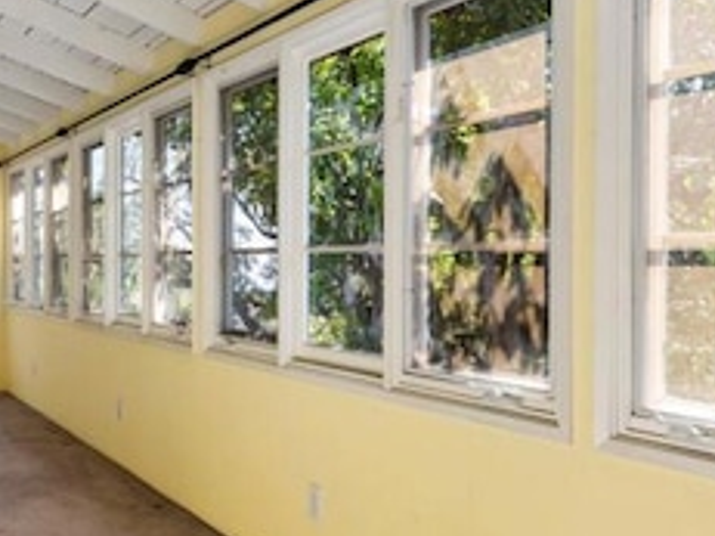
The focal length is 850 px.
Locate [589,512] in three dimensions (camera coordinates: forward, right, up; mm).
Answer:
(2097, 536, -581)

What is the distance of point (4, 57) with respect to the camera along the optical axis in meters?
5.31

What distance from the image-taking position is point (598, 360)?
6.84 ft

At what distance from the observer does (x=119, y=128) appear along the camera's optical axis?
16.6 ft

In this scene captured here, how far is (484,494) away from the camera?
2.39 metres

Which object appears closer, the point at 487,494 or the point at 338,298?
the point at 487,494

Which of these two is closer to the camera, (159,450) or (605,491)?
(605,491)

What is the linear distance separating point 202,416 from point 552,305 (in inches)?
89.0

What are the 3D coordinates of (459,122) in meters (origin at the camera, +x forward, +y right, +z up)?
(2.62, 0.29, 0.44)

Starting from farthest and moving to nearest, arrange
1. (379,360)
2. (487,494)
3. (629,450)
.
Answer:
(379,360)
(487,494)
(629,450)

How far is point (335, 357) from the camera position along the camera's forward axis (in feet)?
10.4

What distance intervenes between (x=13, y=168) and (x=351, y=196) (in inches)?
209

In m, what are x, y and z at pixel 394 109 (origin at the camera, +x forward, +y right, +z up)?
(2.77, 0.10, 0.51)

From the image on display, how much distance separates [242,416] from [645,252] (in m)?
2.09

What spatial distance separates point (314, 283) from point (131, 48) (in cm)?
194

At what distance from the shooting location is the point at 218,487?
386 centimetres

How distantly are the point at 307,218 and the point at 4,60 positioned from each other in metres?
3.23

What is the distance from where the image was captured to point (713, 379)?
1.98 metres

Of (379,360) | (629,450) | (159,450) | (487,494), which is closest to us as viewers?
(629,450)

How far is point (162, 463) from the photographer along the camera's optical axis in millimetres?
4456

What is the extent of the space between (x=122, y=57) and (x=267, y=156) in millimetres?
1341

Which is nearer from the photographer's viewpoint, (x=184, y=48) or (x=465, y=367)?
(x=465, y=367)

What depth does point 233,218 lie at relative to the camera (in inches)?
155
